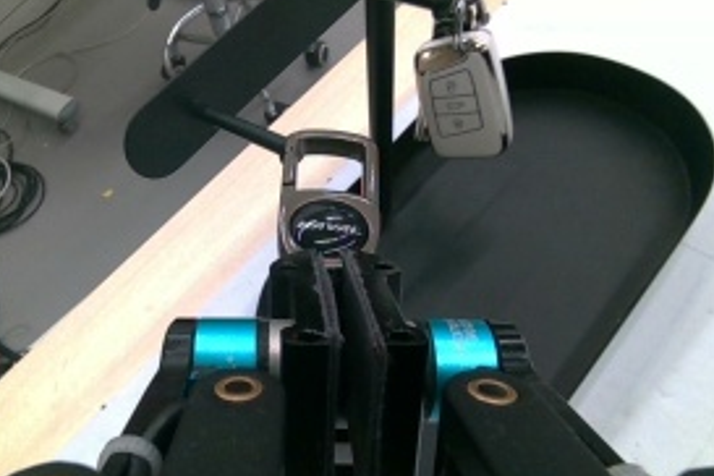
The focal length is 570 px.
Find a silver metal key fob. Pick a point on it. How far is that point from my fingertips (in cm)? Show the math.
Where the fingertips would meet: at (323, 309), depth ≈ 11.4 cm
Silver metal key fob: at (456, 64), depth ≈ 24.3 cm
Ahead = object depth − fingertip depth = 24.3 − 11.4 = 12.9 cm
Right of the fingertips ≈ 6.8 cm
Down from the fingertips ≈ -9.7 cm
Distance = √(ahead² + right² + down²) = √(12.9² + 6.8² + (-9.7)²) = 17.5 cm
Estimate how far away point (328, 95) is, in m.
0.442
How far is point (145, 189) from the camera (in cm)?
127.3
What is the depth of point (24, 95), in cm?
143.5
